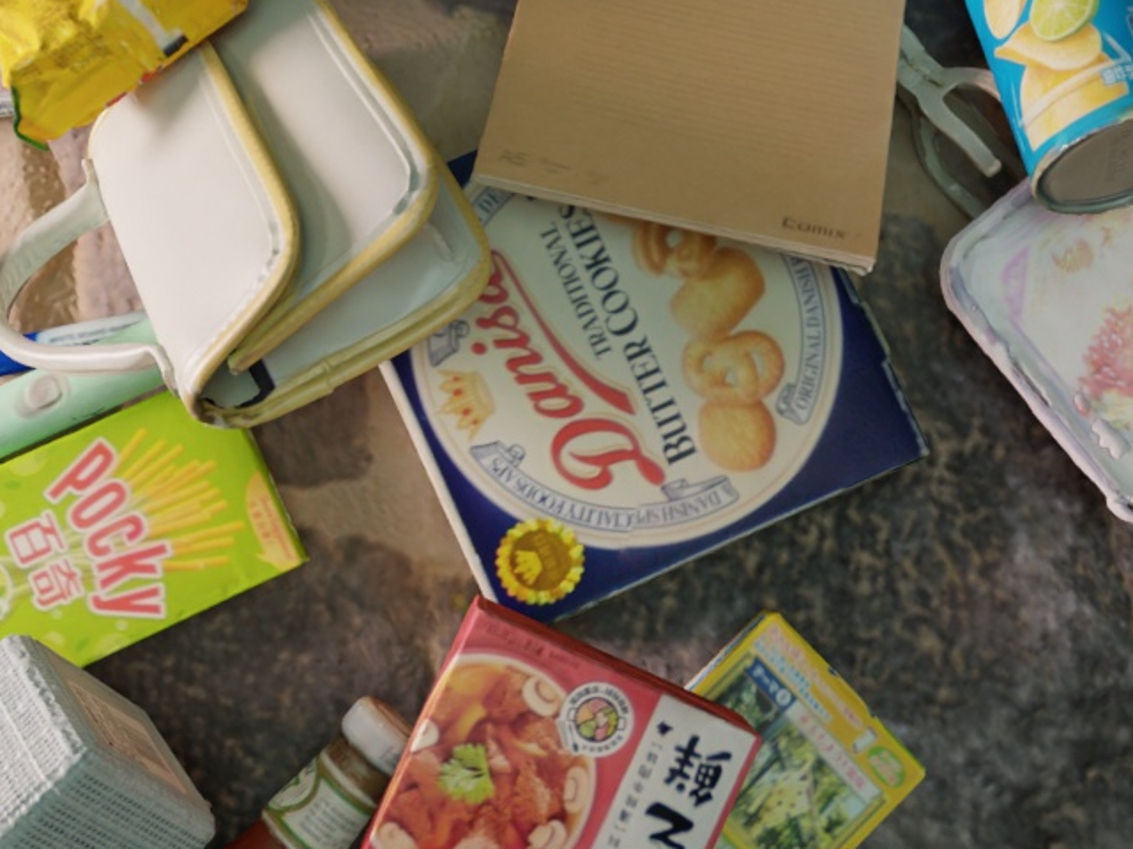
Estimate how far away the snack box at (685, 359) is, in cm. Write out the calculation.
Edge pixels: (422, 464), (842, 273)
Physical span ≈ 18.2 cm
Apparent span = √((842 - 422)² + (464 - 273)²) = 461 px
Focal length ≈ 1620 px
Depth = focal length × physical span / apparent span = 1620 × 18.2 / 461 = 64.0 cm
